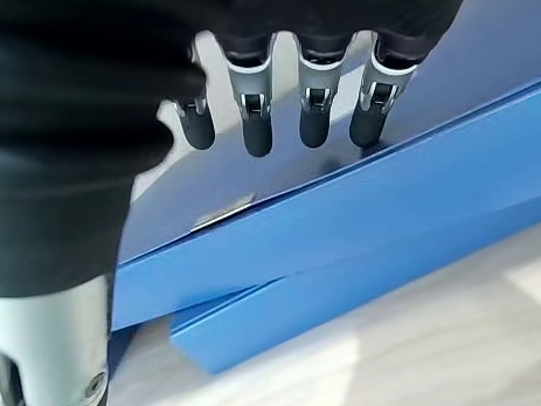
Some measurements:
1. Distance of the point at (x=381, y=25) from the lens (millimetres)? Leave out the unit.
85
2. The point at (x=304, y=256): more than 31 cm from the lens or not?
no
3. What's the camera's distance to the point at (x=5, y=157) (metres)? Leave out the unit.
0.042
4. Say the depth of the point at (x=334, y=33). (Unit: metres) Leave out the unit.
0.085
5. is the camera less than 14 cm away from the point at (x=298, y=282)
no
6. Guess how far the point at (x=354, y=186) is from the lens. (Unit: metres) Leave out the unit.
0.158
